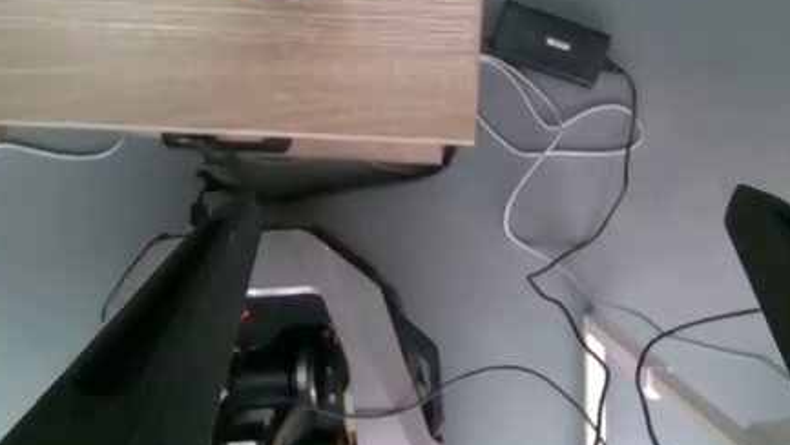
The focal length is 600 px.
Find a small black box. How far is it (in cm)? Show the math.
Position in the image: (544, 42)
Opposite edges: (496, 26), (604, 64)
Size in the image = √((604 − 496)² + (64 − 26)²) = 114 px
Physical size ≈ 21.2 cm
Distance = focal length × physical size ÷ size in the image = 600 × 21.2 ÷ 114 = 111.6 cm
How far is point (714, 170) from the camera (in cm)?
116.2
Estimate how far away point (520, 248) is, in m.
1.151
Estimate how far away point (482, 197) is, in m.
1.143
